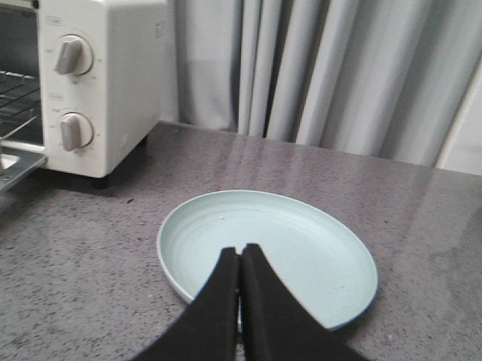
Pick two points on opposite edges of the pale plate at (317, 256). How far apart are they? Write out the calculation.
Physical span ≈ 19.5 cm
Edges: (158, 234), (376, 275)
Span in pixels = √((376 - 158)² + (275 - 234)²) = 222 px
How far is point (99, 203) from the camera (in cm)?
40.2
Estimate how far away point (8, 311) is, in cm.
26.3
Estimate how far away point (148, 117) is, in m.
0.511
